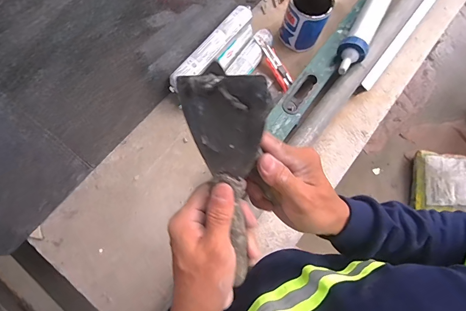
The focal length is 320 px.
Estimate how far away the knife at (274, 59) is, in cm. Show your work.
Edges: (255, 34), (289, 88)
True span across the view: about 15.7 cm
Apparent span = sqrt((289 - 255)^2 + (88 - 34)^2) = 64 px
Distance = focal length * true span / apparent span = 320 * 15.7 / 64 = 78.5 cm
